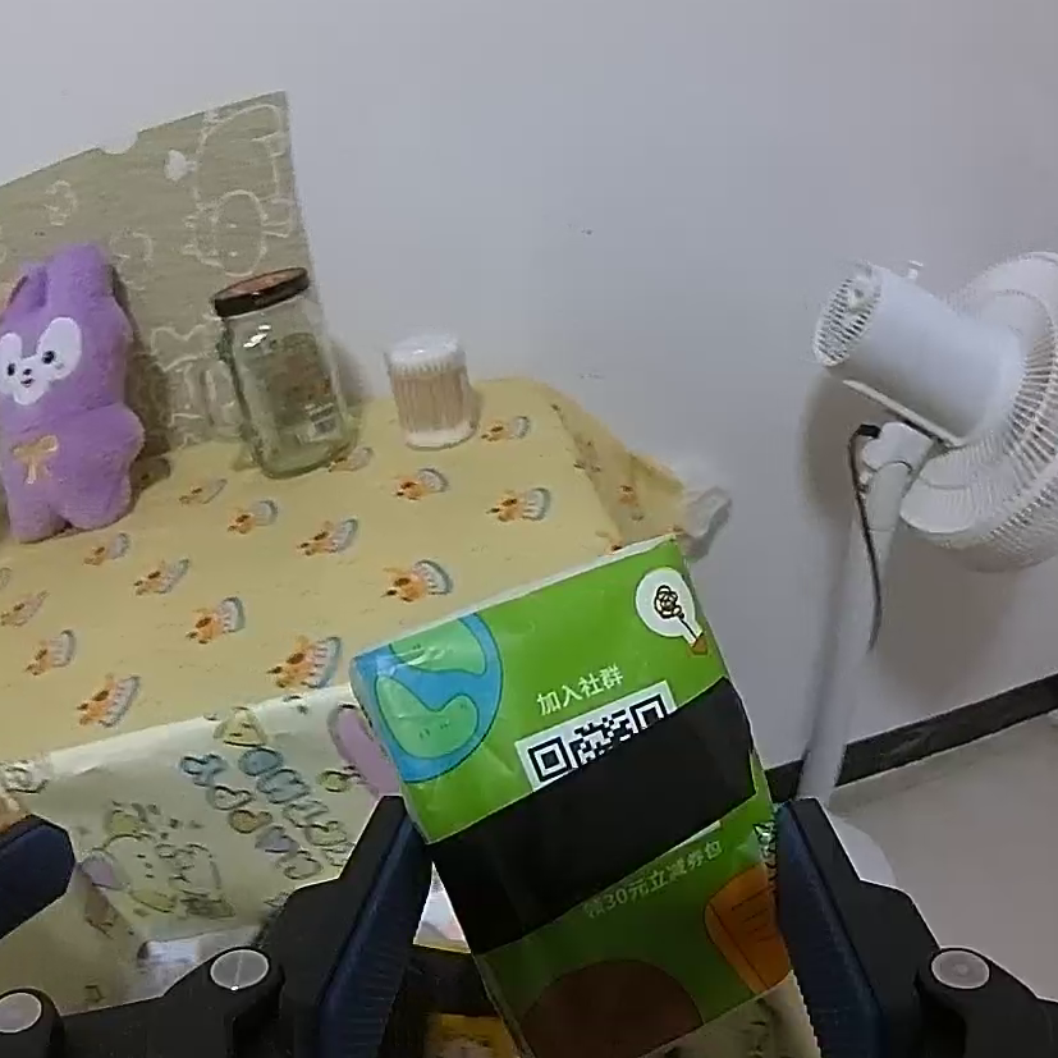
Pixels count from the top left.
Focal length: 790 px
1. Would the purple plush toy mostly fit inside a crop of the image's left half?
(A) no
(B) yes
B
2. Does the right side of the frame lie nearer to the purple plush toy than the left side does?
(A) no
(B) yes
A
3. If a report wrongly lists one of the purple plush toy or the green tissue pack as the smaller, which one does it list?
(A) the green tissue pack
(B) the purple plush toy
B
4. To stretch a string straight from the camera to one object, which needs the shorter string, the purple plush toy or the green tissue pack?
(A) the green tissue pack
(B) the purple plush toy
A
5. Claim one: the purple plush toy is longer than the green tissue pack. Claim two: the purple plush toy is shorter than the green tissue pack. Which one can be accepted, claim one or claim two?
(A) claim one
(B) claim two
A
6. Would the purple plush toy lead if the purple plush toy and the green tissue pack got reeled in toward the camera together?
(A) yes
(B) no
B
